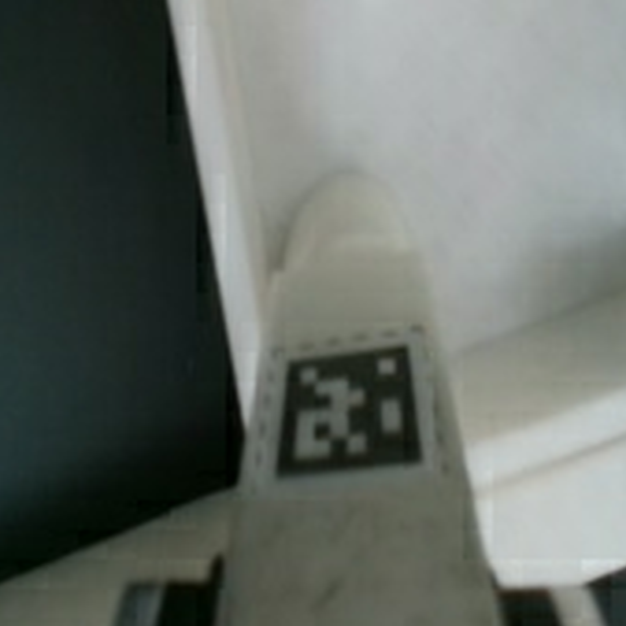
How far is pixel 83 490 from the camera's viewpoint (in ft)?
0.551

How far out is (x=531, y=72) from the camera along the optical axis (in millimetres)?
143

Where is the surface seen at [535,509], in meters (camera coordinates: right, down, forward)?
(0.053, 0.027, 0.140)

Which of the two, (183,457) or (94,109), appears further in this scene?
(183,457)

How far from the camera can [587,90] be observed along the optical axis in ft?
0.473

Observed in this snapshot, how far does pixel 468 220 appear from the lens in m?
0.151

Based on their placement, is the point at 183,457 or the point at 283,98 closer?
the point at 283,98

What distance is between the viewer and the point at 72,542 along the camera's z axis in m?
0.172

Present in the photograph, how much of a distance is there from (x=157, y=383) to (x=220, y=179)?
54 millimetres

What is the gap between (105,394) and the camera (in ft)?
0.529

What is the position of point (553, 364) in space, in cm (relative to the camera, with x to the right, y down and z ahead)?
(6.0, 0.7, 14.5)

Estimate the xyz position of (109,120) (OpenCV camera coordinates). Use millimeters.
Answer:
(-50, -27, 144)

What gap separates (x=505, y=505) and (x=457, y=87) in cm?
5.8

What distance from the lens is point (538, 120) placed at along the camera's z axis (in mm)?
146

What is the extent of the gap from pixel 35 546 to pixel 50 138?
7.0 cm

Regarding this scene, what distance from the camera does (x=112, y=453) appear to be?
165 millimetres

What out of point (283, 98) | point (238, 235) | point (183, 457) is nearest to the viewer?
point (238, 235)

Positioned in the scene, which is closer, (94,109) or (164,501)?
(94,109)

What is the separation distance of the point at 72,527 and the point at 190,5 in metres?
0.101

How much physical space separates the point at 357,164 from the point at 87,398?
82 mm

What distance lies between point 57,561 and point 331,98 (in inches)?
4.35

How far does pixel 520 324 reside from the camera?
158mm

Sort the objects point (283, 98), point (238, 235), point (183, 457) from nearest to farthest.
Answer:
1. point (238, 235)
2. point (283, 98)
3. point (183, 457)
